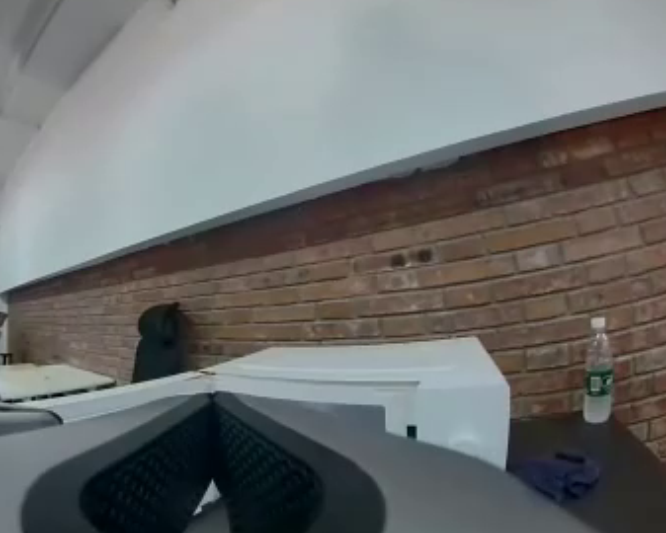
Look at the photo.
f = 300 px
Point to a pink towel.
I can't answer that: there isn't a pink towel in the photo.
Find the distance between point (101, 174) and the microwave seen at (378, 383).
66.5 inches.
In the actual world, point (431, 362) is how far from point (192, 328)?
38.5 inches.
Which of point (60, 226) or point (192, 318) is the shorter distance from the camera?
Point (192, 318).
